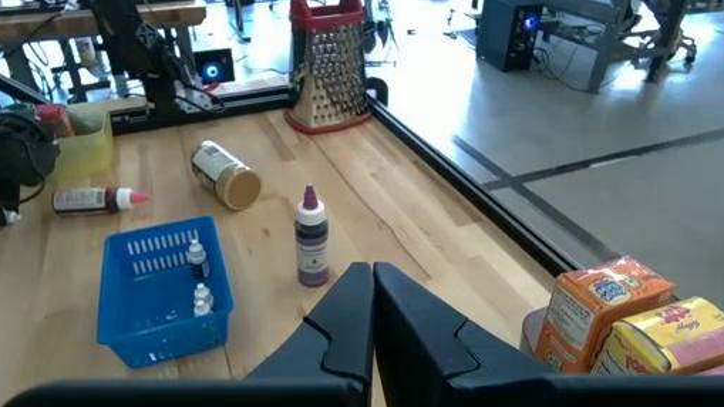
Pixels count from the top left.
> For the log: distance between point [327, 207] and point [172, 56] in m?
approximately 0.399 m
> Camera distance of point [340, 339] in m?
approximately 0.068 m
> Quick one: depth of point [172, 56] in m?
approximately 0.768 m
